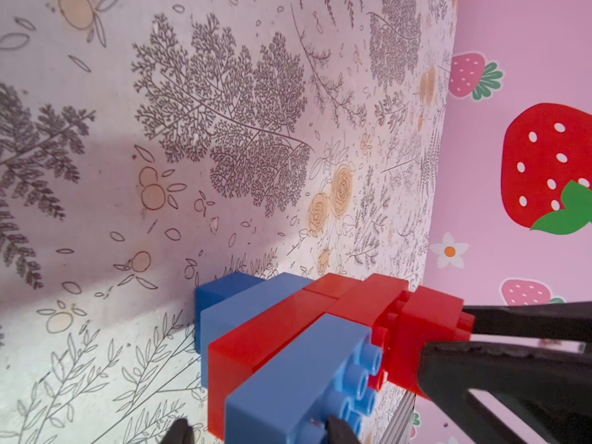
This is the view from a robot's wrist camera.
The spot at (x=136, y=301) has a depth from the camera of 0.131 meters.
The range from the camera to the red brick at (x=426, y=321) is 0.141 meters.
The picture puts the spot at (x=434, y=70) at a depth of 0.492 meters.
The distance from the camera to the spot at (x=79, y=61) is 0.102 meters.
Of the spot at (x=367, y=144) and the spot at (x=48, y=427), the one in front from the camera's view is the spot at (x=48, y=427).
